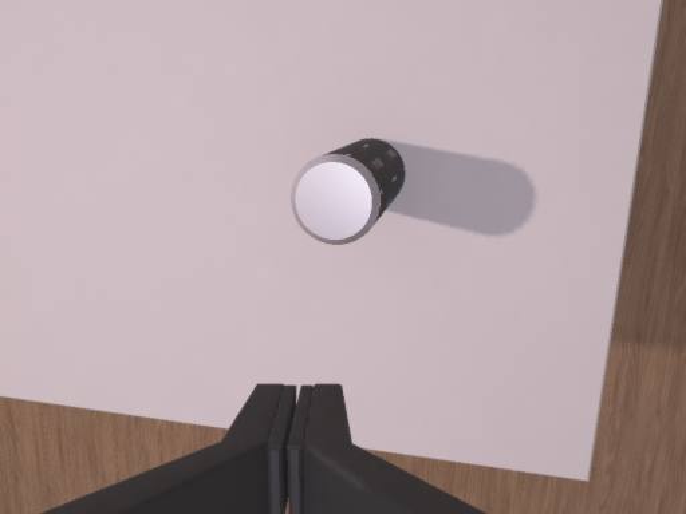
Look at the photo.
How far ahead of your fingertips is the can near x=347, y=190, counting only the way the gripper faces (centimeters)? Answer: 25.4 cm.
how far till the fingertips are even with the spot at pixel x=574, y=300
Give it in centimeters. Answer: 36.3 cm.
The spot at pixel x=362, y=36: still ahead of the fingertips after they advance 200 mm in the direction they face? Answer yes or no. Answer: Yes.
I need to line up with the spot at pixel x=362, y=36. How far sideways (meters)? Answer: Right 0.014 m.
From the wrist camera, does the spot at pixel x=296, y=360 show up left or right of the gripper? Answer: Left.
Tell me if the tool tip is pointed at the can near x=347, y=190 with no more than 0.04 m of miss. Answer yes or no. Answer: Yes.
